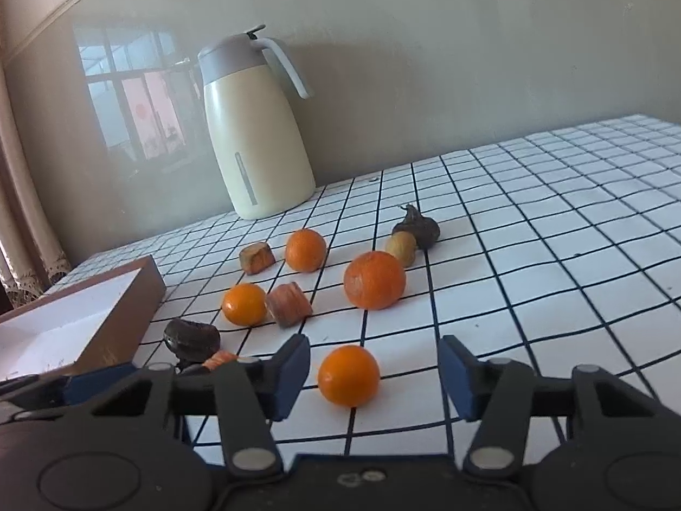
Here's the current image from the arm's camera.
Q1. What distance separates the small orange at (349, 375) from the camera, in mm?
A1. 184 mm

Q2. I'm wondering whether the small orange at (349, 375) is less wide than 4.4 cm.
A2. yes

